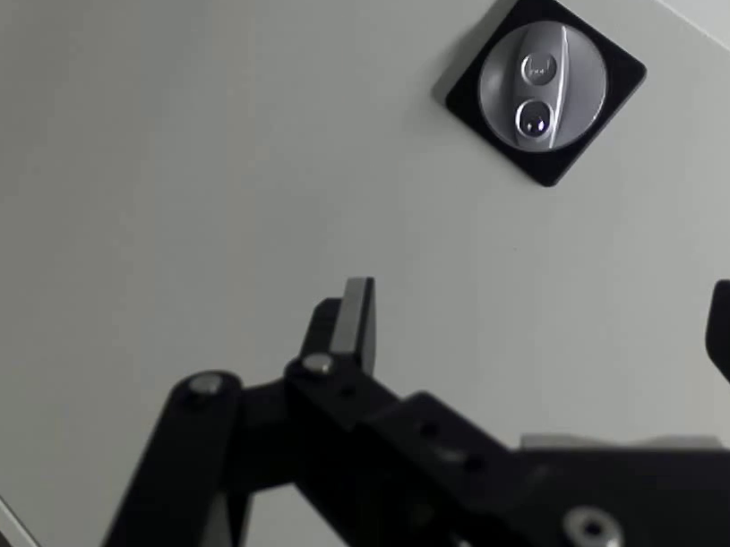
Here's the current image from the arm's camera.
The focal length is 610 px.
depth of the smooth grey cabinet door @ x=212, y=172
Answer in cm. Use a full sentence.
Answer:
The distance between the lens and the smooth grey cabinet door @ x=212, y=172 is 46.1 cm.
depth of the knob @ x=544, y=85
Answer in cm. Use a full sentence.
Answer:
The distance between the lens and the knob @ x=544, y=85 is 37.3 cm.
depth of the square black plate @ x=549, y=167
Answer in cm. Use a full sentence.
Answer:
The distance between the lens and the square black plate @ x=549, y=167 is 38.8 cm.
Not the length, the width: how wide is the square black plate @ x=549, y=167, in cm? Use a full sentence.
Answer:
The width of the square black plate @ x=549, y=167 is 10.1 cm.
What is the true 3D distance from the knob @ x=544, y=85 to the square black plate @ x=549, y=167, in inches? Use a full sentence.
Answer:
In the real scene, the knob @ x=544, y=85 and the square black plate @ x=549, y=167 are separated by 2.0 in, point to point.
